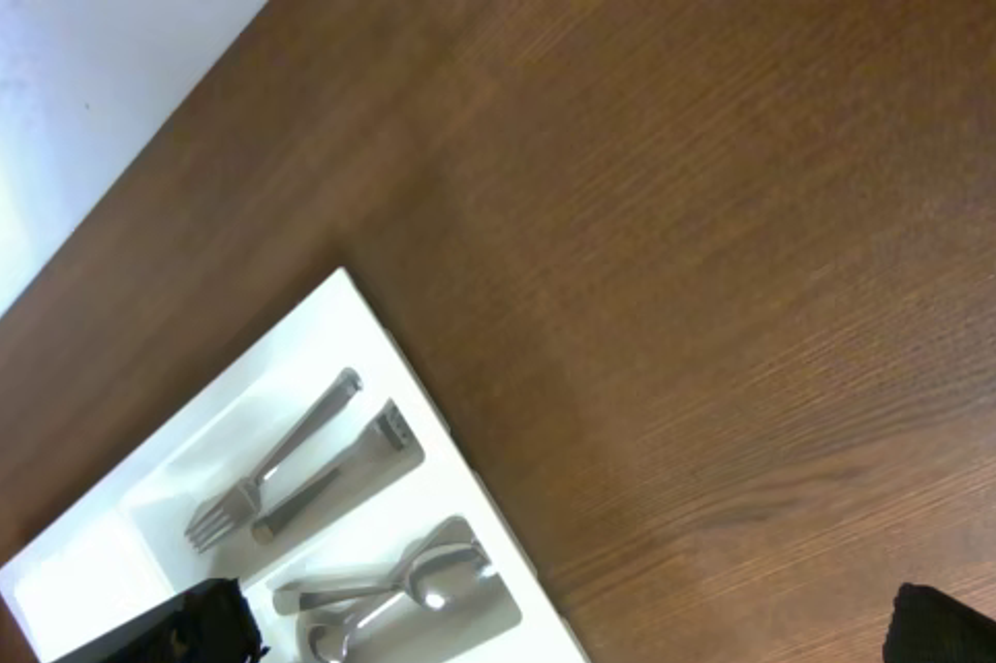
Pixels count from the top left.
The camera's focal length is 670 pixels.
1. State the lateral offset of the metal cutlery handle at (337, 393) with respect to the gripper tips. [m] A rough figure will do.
0.15 left
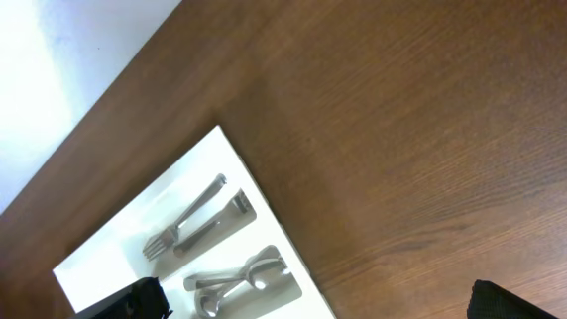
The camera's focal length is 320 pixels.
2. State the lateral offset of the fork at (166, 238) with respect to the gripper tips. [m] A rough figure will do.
0.22 left
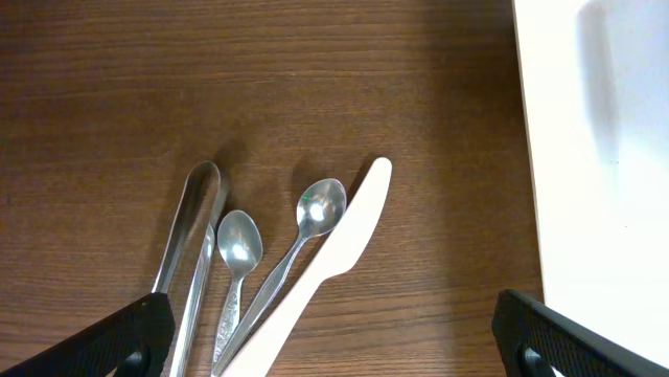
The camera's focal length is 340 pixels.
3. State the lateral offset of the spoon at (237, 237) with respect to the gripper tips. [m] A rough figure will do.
0.06 left
